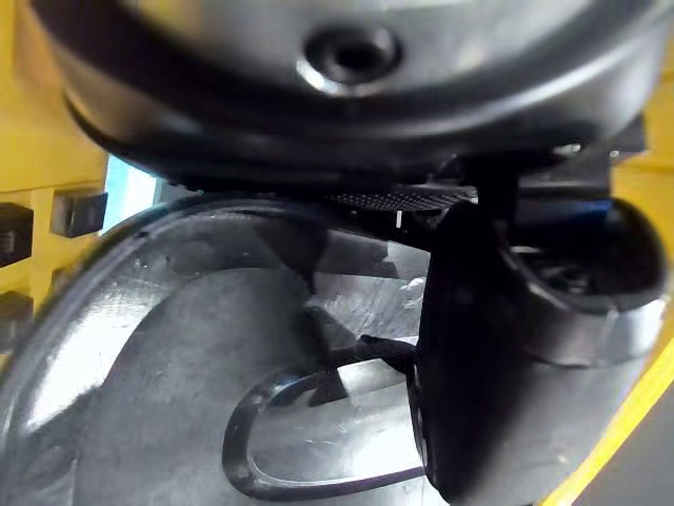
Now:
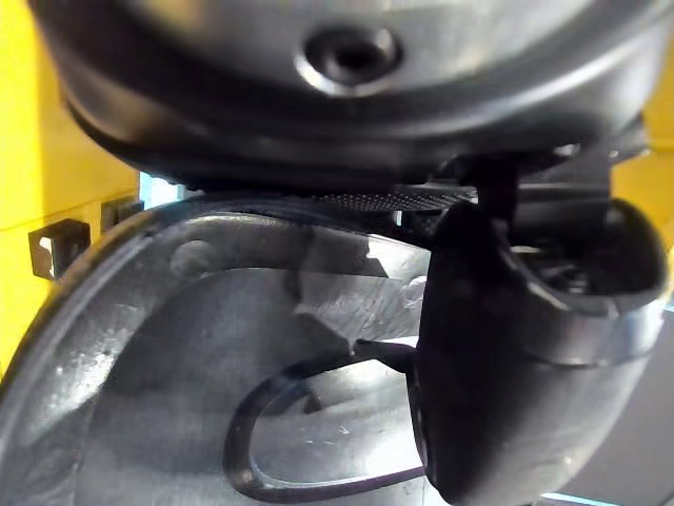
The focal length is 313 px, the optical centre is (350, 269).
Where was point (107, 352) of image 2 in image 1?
moved
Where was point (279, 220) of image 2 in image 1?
moved
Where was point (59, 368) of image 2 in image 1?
moved
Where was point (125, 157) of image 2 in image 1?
on the gripper
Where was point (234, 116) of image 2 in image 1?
on the gripper
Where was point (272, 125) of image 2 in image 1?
on the gripper
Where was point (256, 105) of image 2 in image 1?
on the gripper
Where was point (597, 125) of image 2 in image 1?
on the gripper
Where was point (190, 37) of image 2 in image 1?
on the gripper
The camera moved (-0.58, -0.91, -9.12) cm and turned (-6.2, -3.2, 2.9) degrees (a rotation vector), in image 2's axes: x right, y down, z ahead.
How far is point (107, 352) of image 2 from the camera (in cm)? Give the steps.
In image 1: it moved, so can't triangulate
Depth ~ 7.0 cm
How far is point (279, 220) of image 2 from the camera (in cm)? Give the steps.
In image 1: it moved, so can't triangulate
Depth ~ 7.3 cm
